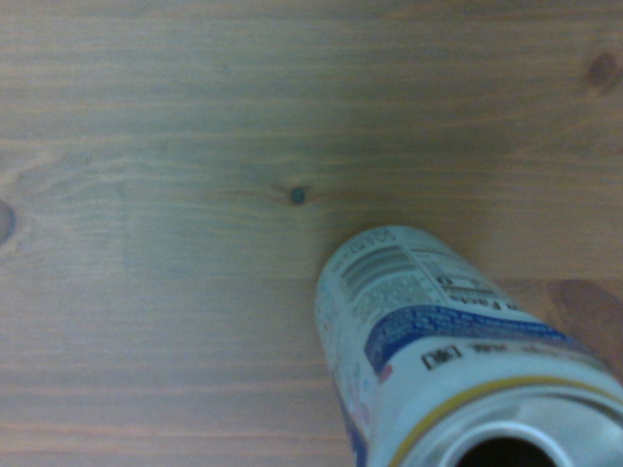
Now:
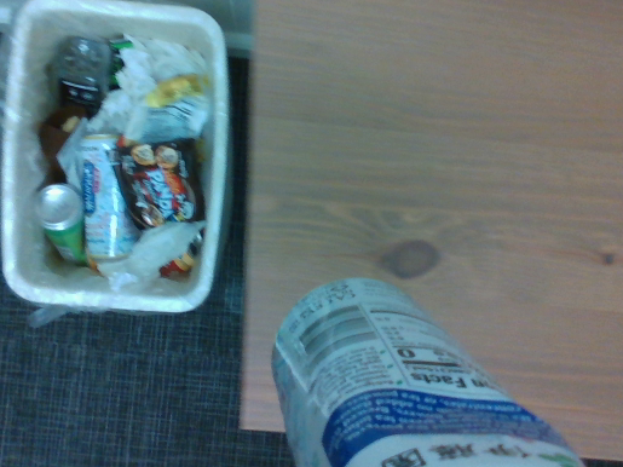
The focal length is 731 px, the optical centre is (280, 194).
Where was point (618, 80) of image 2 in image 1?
out of view
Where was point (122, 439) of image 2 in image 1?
hidden
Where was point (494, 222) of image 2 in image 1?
[103, 154]
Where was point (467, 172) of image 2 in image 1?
[46, 75]
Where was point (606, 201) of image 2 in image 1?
[286, 103]
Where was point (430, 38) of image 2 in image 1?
out of view
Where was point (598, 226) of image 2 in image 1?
[276, 146]
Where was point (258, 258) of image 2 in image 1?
out of view
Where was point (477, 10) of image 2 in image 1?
out of view
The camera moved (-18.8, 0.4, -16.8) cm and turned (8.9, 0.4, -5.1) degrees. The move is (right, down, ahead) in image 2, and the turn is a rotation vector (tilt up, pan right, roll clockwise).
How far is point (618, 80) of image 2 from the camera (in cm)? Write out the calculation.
Match in image 1: out of view, so can't triangulate
Depth by eye ≈ 42.7 cm
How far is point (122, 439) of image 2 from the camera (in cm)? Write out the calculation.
Match in image 1: hidden, so can't triangulate
Depth by eye ≈ 119.2 cm
